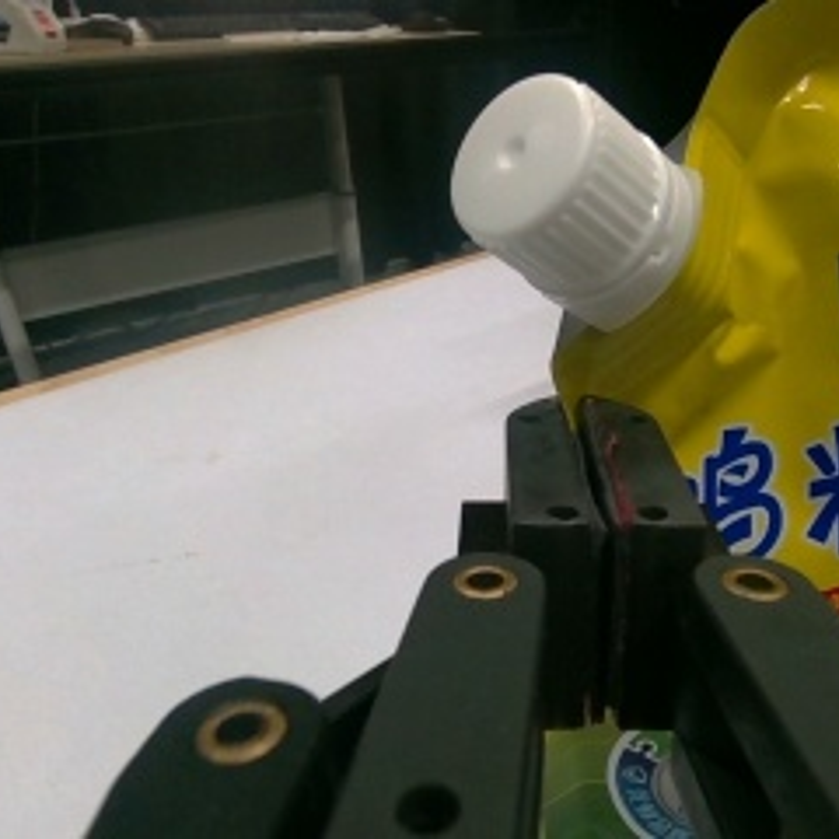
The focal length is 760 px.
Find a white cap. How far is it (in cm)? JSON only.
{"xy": [575, 201], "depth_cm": 8.7}
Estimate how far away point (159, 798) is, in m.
0.048
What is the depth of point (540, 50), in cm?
153.4
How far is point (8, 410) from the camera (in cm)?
39.9
